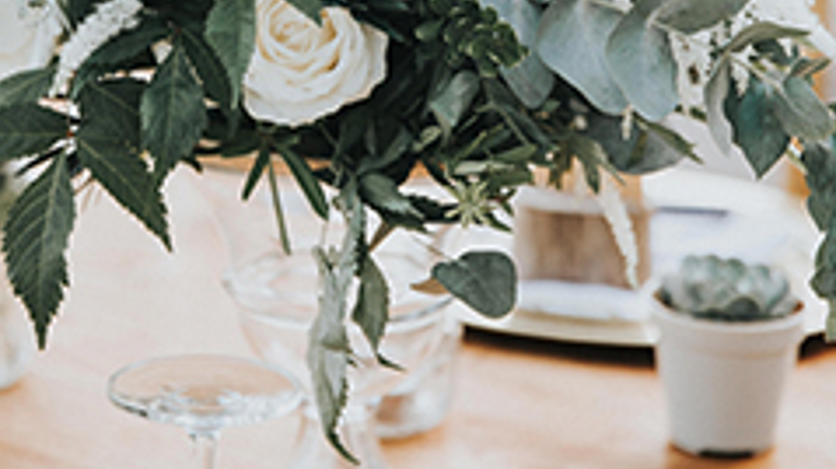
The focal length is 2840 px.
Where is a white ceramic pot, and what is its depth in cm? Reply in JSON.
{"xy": [725, 379], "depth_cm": 123.8}
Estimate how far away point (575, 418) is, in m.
1.29
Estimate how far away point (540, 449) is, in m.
1.26
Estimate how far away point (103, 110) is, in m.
1.01
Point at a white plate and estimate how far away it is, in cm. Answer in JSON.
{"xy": [673, 239], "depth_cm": 145.4}
